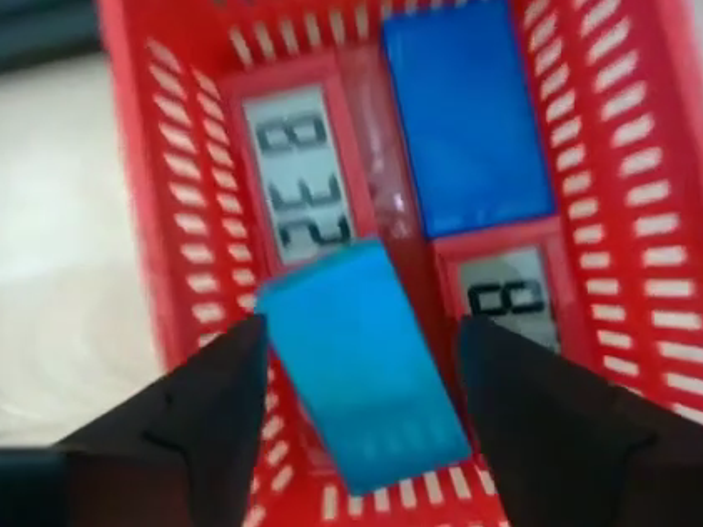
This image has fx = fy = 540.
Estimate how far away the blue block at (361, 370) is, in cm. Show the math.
True size ~ 5.4 cm
Endpoints: (313, 263), (409, 476)
Apparent size = sqrt((409 - 313)**2 + (476 - 263)**2) = 234 px
Depth = focal length * true size / apparent size = 540 * 5.4 / 234 = 12.5 cm
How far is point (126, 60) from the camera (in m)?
0.113
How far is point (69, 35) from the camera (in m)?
0.162
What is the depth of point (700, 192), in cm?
10.1
